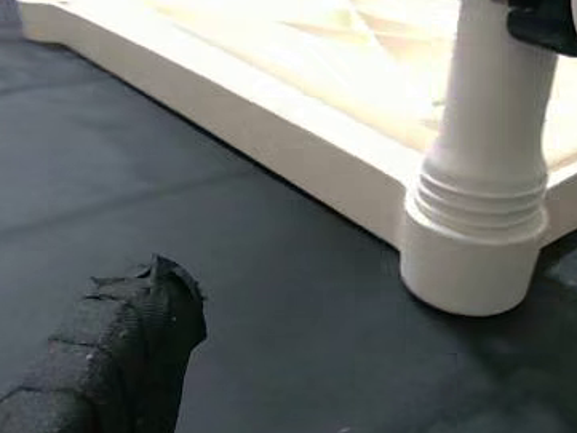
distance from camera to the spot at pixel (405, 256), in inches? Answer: about 10.0 inches
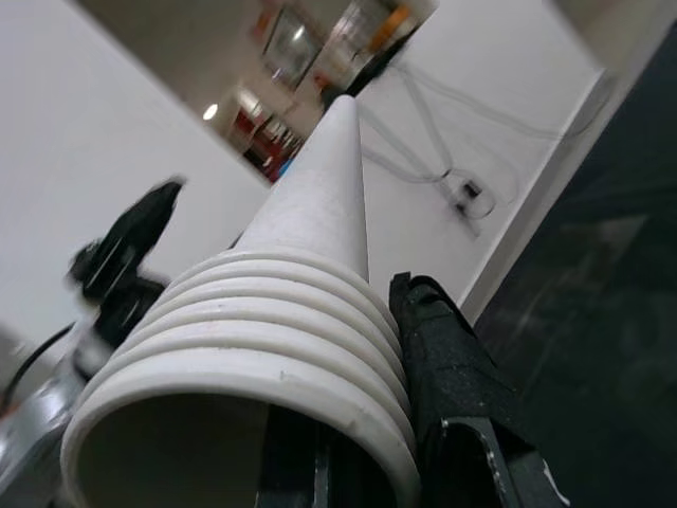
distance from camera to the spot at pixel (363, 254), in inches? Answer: about 4.4 inches
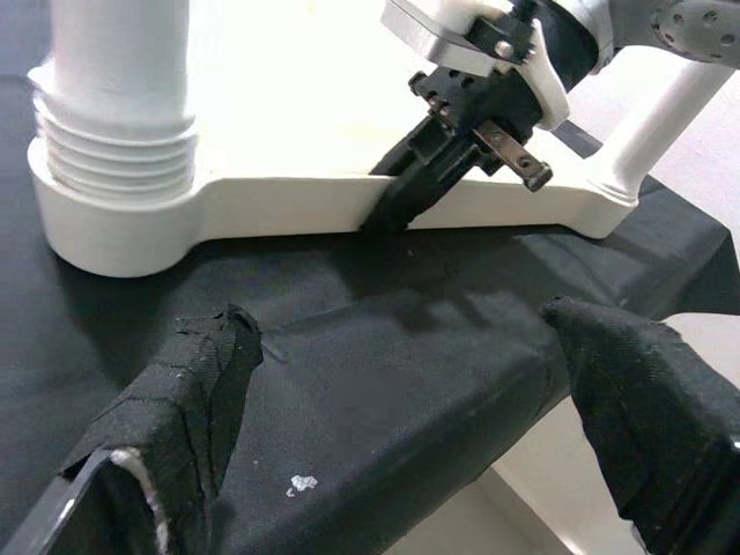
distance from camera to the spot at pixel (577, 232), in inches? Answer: about 15.9 inches
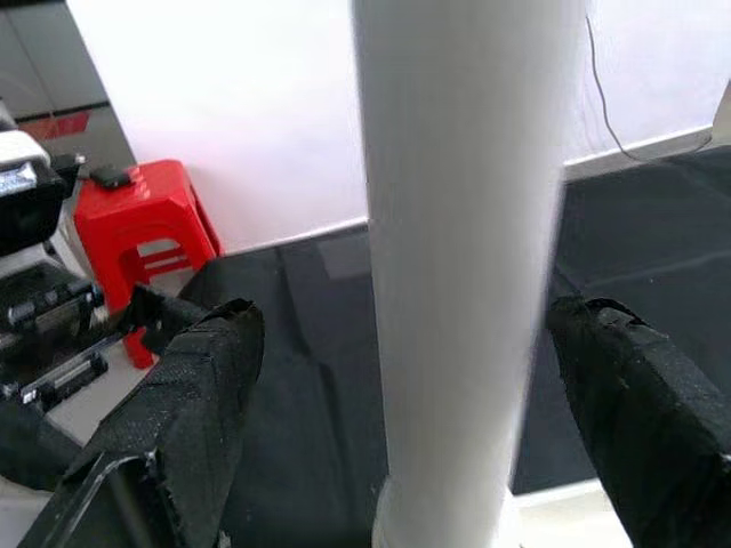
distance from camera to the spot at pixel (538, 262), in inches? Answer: about 3.6 inches
